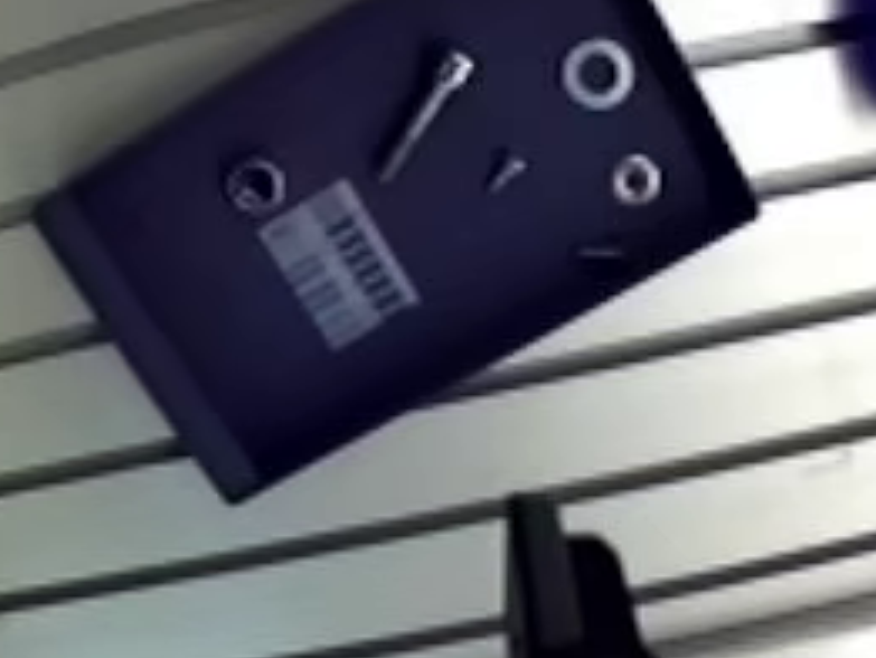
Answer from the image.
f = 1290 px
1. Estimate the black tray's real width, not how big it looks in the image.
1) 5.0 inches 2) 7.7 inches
1
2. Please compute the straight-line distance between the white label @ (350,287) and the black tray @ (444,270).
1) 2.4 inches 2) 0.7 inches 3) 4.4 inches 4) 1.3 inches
4
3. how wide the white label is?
1.4 inches
